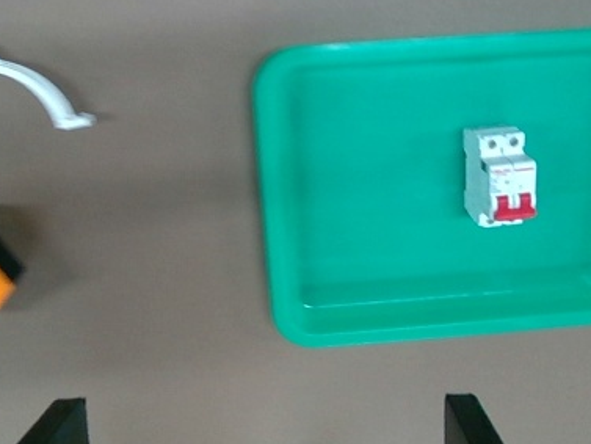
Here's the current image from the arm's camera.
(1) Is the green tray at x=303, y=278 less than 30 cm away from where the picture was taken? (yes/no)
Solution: No
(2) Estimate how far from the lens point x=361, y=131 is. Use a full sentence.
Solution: Measured from the camera, point x=361, y=131 is 50.6 cm away.
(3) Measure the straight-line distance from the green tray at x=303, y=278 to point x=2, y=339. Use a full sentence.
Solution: The distance from the green tray at x=303, y=278 to point x=2, y=339 is 28.5 cm.
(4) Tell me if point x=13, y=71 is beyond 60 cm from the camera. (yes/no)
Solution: No
